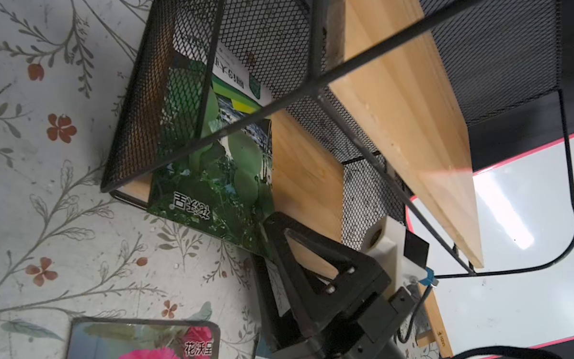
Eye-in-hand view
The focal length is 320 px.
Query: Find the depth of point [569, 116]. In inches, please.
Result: 22.6
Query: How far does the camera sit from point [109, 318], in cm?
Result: 18.8
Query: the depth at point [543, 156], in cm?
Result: 49.7
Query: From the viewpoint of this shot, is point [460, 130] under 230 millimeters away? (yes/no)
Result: no
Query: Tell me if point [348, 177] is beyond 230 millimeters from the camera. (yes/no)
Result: yes
